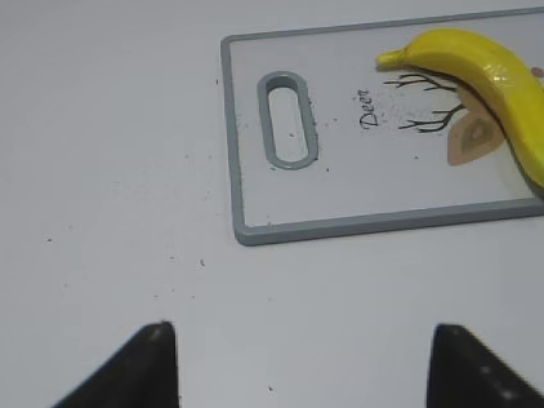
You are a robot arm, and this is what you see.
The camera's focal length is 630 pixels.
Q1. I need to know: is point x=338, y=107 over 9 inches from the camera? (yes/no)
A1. Yes.

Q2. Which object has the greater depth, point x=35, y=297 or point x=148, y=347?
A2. Point x=35, y=297.

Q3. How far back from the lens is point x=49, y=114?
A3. 20.4 inches.

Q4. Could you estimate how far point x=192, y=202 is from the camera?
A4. 17.8 inches.

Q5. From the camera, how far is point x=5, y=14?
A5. 24.1 inches.

